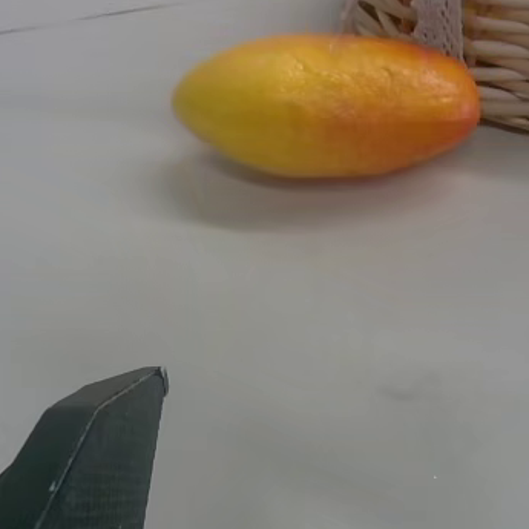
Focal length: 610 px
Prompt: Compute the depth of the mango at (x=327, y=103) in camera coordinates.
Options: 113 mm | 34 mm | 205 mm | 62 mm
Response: 205 mm

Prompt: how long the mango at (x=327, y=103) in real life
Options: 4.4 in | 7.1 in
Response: 4.4 in

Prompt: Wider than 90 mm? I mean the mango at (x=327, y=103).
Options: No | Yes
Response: No

